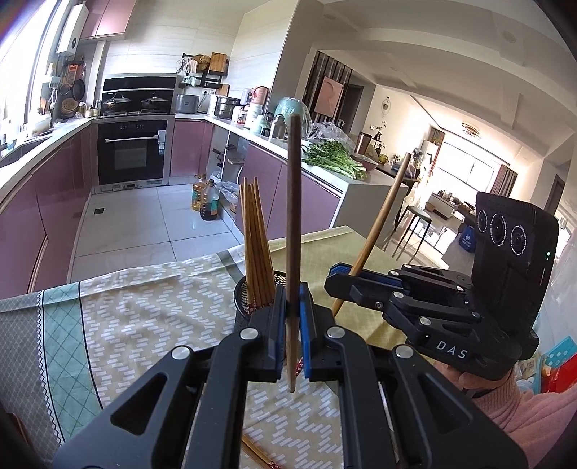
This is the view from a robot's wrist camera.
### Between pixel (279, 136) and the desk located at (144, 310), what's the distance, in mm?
roughly 1311 millimeters

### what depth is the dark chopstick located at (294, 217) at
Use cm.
Maybe 10.6 centimeters.

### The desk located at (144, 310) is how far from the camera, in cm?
I'd say 24.9 centimeters.

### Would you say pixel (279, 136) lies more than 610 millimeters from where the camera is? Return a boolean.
True

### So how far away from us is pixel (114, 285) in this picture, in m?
I'd say 0.252 meters.

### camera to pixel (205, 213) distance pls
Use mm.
The camera is 1751 millimeters from pixel (205, 213).

